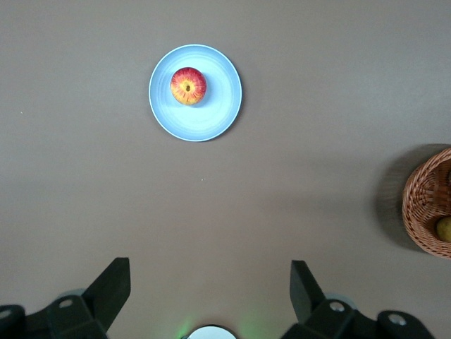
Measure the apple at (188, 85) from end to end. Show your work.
Actual size ≈ 7.2 cm
Edge pixels: (188, 67), (188, 104)
Size in the image = 104 − 67 = 37 px
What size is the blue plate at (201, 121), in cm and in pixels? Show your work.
Actual size ≈ 19.9 cm
Edge pixels: (195, 44), (195, 140)
Size in the image = 140 − 44 = 96 px
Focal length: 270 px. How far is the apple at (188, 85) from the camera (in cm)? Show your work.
Distance from the camera = focal length × actual size ÷ size in the image = 270 × 7.2 ÷ 37 = 52.5 cm
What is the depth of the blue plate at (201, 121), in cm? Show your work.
Distance from the camera = focal length × actual size ÷ size in the image = 270 × 19.9 ÷ 96 = 56.0 cm
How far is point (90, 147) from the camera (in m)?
0.640
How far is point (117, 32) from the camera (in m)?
0.587
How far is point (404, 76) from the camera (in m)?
0.564
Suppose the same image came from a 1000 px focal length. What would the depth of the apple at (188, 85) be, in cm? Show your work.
Distance from the camera = focal length × actual size ÷ size in the image = 1000 × 7.2 ÷ 37 = 194.6 cm
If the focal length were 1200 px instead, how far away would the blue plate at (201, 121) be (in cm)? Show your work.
Distance from the camera = focal length × actual size ÷ size in the image = 1200 × 19.9 ÷ 96 = 248.8 cm
